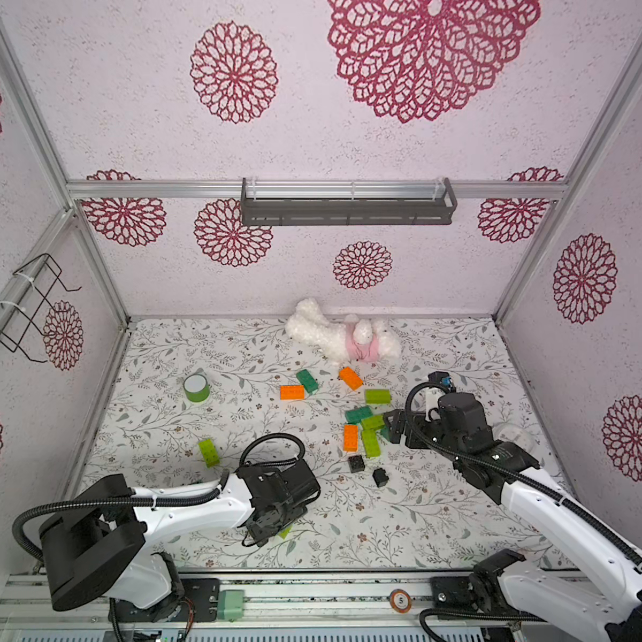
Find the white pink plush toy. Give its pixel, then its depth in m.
(350, 339), 1.047 m
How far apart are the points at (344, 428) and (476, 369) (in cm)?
43.4
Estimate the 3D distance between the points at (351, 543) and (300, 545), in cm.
10.5
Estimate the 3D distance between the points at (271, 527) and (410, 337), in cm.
71.4
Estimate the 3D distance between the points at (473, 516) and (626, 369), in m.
0.437
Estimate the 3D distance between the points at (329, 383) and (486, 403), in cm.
41.1
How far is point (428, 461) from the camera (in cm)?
94.1
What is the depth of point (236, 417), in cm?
101.4
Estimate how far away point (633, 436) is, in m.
0.804
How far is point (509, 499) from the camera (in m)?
0.551
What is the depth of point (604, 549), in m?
0.455
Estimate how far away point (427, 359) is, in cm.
113.8
